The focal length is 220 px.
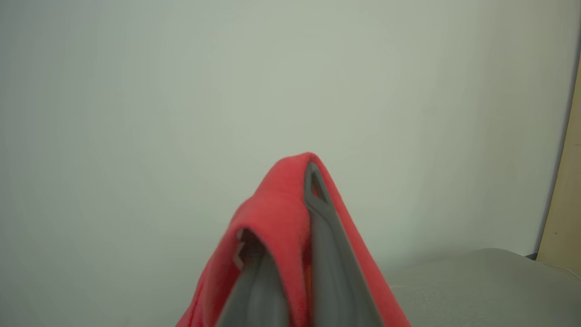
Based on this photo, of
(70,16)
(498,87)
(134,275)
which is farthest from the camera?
(498,87)

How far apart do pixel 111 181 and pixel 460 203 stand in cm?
118.3

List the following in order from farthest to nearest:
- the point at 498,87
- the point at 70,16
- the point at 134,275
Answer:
the point at 498,87 → the point at 134,275 → the point at 70,16

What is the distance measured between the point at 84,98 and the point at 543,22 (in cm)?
148.5

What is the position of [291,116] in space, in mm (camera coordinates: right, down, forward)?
(6, -134, 666)

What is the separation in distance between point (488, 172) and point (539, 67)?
1.455 feet

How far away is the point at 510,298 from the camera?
1.762 feet

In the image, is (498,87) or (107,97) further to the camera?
(498,87)

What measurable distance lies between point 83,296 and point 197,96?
26.20 inches

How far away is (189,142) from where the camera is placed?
2.032 ft

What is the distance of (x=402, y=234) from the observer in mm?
825

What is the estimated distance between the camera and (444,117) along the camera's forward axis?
2.573 ft

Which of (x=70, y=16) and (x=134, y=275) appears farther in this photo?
(x=134, y=275)

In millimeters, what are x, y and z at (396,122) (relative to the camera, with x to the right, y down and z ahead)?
(348, -133, 745)

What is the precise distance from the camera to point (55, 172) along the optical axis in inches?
22.08

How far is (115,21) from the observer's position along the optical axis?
21.38 inches

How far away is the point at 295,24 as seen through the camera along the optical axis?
0.618 meters

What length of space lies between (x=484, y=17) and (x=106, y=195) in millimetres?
1259

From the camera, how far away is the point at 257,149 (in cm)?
66.1

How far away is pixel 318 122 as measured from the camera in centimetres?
68.6

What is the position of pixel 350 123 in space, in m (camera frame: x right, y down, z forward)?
(0.187, -0.122, 0.709)

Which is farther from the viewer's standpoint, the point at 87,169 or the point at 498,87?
the point at 498,87

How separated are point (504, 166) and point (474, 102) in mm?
328
